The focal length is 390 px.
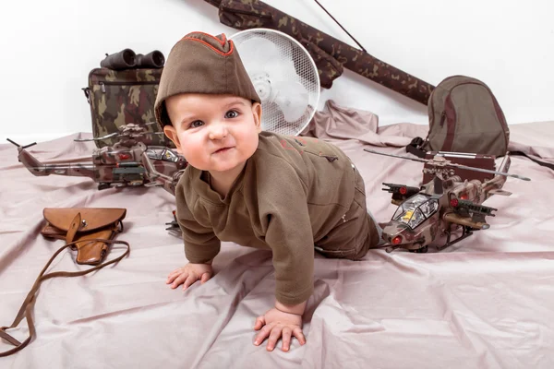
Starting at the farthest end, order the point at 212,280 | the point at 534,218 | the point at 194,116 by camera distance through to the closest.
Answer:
the point at 534,218 > the point at 212,280 > the point at 194,116

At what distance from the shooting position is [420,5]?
7.96 feet

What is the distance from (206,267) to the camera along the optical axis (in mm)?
1070

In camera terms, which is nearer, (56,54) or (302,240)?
(302,240)

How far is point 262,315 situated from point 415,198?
0.55 meters

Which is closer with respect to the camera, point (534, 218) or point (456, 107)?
point (534, 218)

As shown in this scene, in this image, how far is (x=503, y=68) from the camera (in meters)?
2.56

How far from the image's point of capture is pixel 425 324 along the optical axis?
2.86 feet

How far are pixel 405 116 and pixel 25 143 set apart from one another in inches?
98.8

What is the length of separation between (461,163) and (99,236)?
128 cm

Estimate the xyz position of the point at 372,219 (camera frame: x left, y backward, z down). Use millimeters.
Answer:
(-287, -1185, 104)

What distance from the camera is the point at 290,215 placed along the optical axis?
0.77 meters

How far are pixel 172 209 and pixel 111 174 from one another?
0.32 metres

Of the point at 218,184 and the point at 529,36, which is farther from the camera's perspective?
the point at 529,36

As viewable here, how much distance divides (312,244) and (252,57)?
1.23 metres

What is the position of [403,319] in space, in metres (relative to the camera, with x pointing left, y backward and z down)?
(-0.28, -0.89, 0.30)

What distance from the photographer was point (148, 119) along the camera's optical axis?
2100 millimetres

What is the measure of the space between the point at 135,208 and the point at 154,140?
666 millimetres

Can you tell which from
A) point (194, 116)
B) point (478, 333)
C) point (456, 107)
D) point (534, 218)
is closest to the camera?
point (194, 116)

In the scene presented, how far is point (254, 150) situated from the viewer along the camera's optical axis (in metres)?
0.75

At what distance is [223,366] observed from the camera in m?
0.78

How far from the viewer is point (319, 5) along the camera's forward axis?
227 cm

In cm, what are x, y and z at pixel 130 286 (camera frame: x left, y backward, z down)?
(39, -105, 27)
